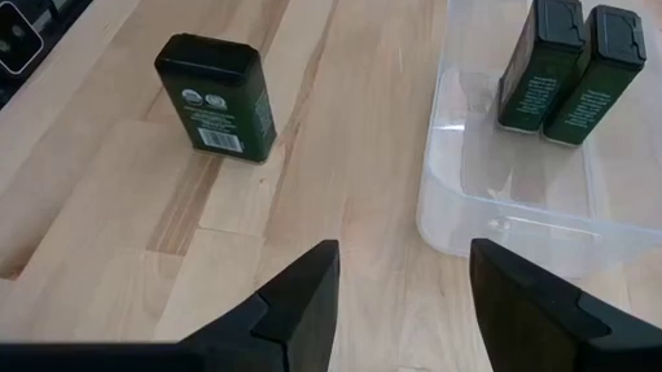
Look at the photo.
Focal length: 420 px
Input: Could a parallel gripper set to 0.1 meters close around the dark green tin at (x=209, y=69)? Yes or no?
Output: Yes
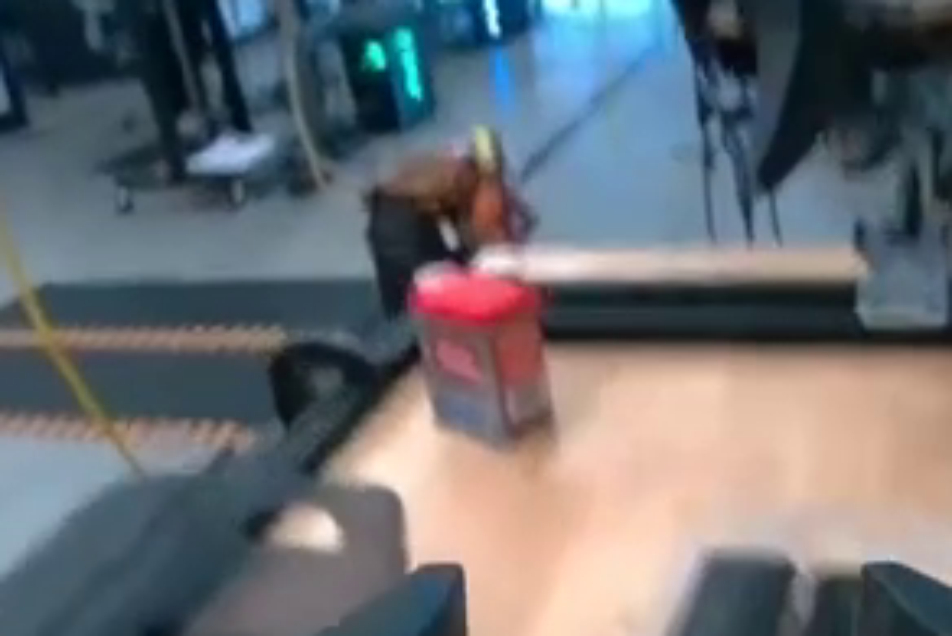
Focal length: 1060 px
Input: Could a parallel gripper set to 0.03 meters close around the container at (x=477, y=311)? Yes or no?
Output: No
